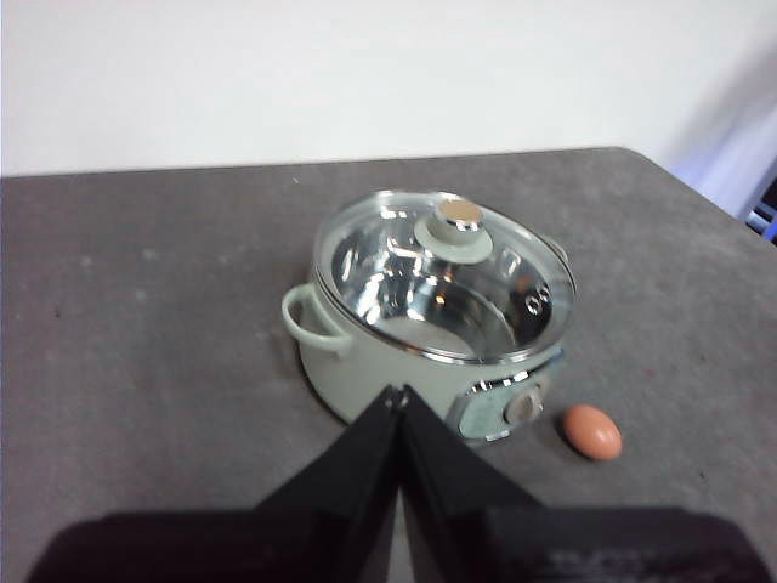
How far sideways must you move the gripper to be aligned with the brown egg (centimeters)? No need to be exact. Spell it out. Eighteen centimetres to the right.
Where along the depth axis is the brown egg, counting from the camera (centimeters)? No need to be exact. Spell it out. Fifty-two centimetres.
